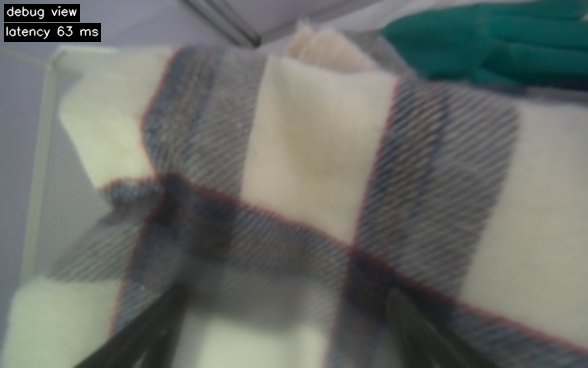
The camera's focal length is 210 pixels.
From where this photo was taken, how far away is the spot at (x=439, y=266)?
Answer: about 0.083 metres
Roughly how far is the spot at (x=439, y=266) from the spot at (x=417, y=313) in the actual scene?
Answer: about 0.020 metres
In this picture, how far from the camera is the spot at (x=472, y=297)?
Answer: about 0.079 metres
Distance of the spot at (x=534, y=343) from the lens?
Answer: about 0.073 metres
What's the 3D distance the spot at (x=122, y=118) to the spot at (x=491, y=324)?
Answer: about 0.162 metres
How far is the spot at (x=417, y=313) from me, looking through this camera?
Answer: about 0.076 metres
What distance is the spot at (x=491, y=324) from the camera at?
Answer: about 0.077 metres
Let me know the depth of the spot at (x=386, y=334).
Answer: about 0.092 metres
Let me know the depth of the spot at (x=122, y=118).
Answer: about 0.083 metres
